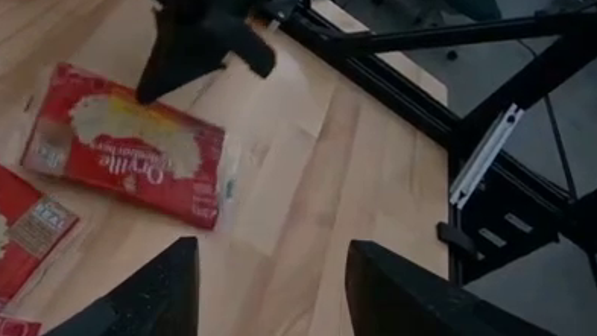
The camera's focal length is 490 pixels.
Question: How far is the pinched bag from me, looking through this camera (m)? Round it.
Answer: About 0.41 metres.

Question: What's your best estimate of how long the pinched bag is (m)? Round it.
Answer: About 0.16 metres.

